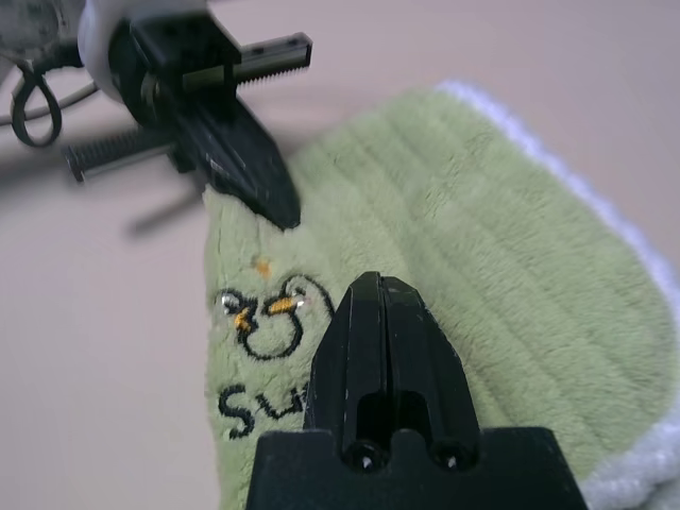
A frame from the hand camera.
Question: What's the depth of the surface at (x=486, y=200) in this frame, in mm?
Answer: In camera coordinates, the surface at (x=486, y=200) has a depth of 147 mm.

Question: Need depth of the surface at (x=84, y=41) from the camera. In mm, please.
Answer: The surface at (x=84, y=41) appears at a camera distance of 193 mm.

Question: How far away from the viewer does the surface at (x=234, y=180) sit, in mm?
Answer: Measured from the camera, the surface at (x=234, y=180) is 170 mm away.

Question: Which is closer to where the photo was taken from, the surface at (x=554, y=274) or the surface at (x=174, y=17)?
Answer: Out of the surface at (x=554, y=274) and the surface at (x=174, y=17), closest to the camera is the surface at (x=554, y=274).

